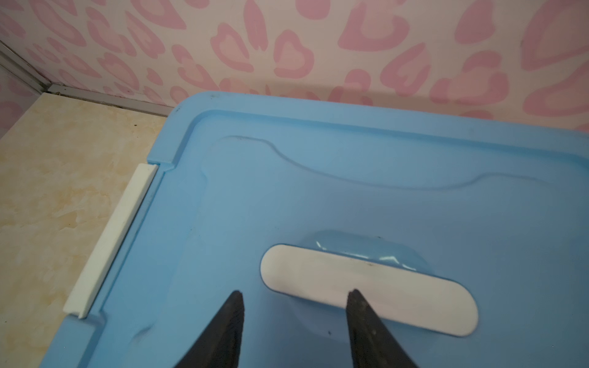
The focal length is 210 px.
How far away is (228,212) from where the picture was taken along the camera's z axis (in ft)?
0.447

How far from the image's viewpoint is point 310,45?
0.830ft

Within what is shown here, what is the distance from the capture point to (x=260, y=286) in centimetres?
11.7

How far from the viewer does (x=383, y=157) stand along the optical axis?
143mm

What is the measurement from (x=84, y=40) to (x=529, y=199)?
0.600m

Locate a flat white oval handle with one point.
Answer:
(366, 290)

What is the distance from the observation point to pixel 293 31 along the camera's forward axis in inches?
9.65

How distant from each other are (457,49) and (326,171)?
0.667 ft

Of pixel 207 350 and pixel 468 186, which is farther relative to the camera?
pixel 468 186

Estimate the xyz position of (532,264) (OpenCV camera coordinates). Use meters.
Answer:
(0.131, 0.041, 0.113)

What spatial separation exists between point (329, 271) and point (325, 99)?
0.859 ft

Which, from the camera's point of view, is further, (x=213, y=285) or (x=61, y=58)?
(x=61, y=58)

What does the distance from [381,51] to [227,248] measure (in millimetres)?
254

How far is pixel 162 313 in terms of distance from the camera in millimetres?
116

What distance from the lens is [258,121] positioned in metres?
0.161

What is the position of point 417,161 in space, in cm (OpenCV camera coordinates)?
(8.5, -1.5, 14.1)

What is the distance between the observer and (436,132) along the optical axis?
0.142 meters

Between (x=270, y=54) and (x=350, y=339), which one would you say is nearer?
(x=350, y=339)
